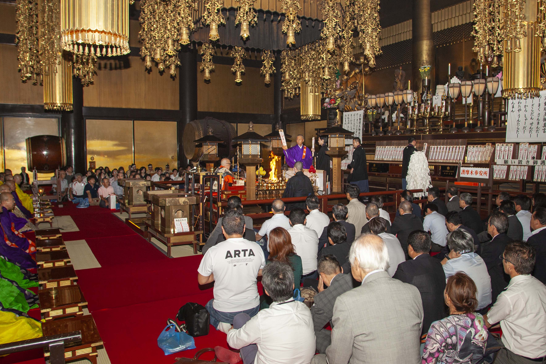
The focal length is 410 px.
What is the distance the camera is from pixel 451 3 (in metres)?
11.7

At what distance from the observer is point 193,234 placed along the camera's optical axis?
6398 millimetres

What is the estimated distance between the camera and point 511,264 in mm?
2497

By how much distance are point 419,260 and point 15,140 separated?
1522cm

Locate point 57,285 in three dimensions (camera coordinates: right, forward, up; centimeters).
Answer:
(-186, 363, -89)

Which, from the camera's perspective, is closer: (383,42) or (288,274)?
(288,274)

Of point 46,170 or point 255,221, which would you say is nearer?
point 255,221

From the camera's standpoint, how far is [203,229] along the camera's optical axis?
21.4 ft

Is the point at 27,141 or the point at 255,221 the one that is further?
the point at 27,141

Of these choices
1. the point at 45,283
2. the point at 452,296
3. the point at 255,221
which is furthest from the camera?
the point at 255,221

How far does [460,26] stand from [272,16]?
23.9ft

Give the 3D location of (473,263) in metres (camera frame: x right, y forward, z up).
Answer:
(1.54, 3.02, -0.62)

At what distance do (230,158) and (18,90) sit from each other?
7.56 meters

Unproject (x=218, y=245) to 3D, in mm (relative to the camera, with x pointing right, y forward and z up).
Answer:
(-414, 3128, -484)

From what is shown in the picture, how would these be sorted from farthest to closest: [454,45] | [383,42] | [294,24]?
[383,42]
[454,45]
[294,24]

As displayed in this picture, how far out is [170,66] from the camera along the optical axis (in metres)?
8.63

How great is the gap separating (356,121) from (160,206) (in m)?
8.63

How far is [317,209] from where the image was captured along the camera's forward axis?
497cm

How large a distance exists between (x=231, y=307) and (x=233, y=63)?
1570 centimetres

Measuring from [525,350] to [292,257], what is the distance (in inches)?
73.0

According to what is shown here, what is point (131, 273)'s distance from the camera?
5.38m

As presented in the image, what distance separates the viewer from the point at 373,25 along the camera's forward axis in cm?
649

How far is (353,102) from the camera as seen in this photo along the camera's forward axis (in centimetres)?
1405
